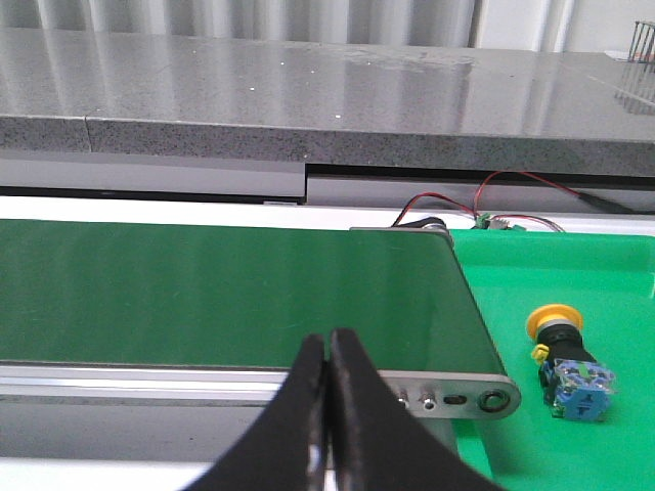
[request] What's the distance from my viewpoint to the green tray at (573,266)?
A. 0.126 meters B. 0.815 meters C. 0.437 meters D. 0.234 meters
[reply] C. 0.437 meters
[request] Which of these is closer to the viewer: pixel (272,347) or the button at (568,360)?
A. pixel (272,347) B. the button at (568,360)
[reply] A. pixel (272,347)
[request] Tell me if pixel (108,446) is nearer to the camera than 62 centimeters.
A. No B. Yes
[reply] B. Yes
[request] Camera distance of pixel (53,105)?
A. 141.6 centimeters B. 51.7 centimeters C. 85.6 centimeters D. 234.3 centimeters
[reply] B. 51.7 centimeters
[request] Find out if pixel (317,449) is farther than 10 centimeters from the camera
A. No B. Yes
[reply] A. No
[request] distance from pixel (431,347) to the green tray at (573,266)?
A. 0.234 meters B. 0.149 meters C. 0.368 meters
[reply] A. 0.234 meters
